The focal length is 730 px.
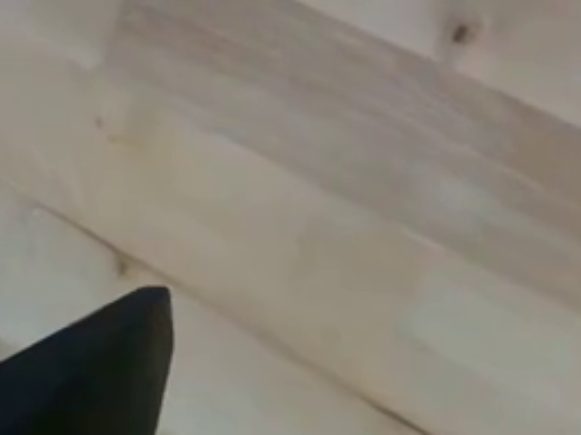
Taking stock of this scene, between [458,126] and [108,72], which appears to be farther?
[108,72]

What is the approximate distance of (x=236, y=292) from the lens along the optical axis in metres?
0.217

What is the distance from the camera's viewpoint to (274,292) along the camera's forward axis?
0.701 ft

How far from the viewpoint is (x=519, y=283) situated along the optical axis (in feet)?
0.633

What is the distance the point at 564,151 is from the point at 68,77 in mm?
145

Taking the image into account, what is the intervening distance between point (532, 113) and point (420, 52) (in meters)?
0.034

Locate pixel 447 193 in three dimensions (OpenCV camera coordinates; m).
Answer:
(0.043, -0.006, 0.195)

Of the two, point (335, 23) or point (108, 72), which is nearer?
point (335, 23)

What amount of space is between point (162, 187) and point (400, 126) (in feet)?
0.239

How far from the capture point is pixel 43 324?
9.37 inches

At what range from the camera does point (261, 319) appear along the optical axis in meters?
0.216

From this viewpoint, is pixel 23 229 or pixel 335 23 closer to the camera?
pixel 335 23

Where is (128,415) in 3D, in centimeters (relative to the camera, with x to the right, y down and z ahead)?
(-2.0, 2.4, 9.2)

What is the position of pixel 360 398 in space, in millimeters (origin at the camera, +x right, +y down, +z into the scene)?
(20, 52, 210)

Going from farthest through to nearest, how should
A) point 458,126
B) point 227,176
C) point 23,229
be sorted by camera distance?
point 23,229
point 227,176
point 458,126

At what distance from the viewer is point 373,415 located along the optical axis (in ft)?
0.688

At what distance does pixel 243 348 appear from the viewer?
0.219 meters

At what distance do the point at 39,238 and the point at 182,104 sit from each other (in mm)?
64

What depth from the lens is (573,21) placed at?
18.1 cm

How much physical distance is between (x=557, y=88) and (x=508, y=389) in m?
0.082

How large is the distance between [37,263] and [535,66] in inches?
6.32

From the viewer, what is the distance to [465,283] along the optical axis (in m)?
0.197

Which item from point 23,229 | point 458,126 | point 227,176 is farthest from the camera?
point 23,229
